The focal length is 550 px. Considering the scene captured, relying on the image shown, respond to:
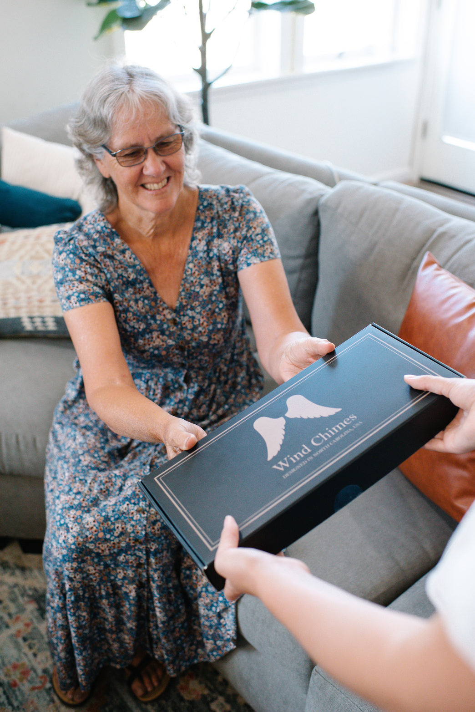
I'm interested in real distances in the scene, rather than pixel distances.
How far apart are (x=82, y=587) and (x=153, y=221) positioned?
827mm

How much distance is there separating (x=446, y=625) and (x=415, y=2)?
4.40 meters

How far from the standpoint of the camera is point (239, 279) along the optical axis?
131 cm

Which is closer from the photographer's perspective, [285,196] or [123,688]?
[123,688]

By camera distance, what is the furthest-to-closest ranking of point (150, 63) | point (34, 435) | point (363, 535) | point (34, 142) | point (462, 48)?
point (462, 48) > point (150, 63) > point (34, 142) > point (34, 435) > point (363, 535)

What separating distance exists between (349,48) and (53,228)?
10.0 ft

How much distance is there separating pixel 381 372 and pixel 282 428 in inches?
7.1

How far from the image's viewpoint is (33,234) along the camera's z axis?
1.78 metres

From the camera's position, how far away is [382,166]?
4.26 meters

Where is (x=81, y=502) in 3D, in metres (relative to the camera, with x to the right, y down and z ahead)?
(-0.33, 0.31, 1.15)

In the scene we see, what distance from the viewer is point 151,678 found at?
51.4 inches

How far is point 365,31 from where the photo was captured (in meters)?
3.92

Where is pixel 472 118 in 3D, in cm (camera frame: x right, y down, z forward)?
(165, -167, 386)

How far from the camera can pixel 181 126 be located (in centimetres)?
124

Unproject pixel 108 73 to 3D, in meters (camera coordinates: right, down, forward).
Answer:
(-0.28, -0.61, 1.18)

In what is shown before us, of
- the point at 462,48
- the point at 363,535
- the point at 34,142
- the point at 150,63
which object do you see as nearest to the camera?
the point at 363,535

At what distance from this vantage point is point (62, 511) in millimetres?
1148

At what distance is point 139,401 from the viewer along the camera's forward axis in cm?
110

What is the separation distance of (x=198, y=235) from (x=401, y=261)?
0.49 metres

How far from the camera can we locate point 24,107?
2750 mm

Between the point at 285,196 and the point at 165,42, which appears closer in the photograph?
the point at 285,196

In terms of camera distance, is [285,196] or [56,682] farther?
[285,196]

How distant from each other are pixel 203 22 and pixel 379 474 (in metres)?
2.31
